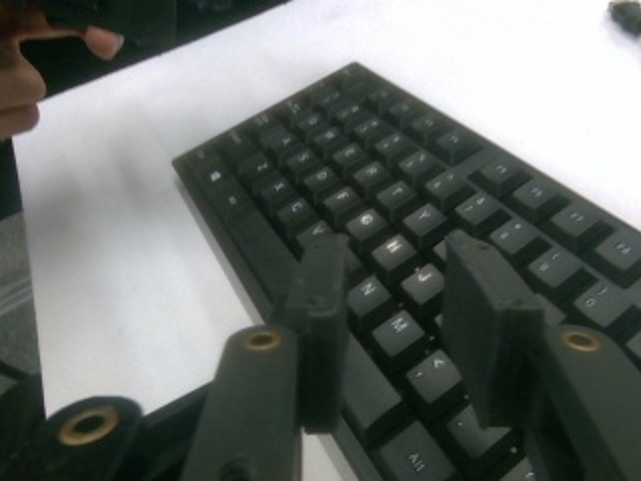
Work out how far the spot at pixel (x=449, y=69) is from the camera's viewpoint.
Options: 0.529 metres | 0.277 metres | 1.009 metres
0.277 metres
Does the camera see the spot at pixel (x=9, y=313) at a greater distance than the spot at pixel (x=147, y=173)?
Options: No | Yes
Yes
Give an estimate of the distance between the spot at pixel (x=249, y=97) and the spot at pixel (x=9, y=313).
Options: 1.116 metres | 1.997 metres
1.116 metres
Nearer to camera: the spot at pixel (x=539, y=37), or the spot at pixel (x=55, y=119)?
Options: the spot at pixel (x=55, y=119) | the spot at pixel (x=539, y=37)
the spot at pixel (x=539, y=37)
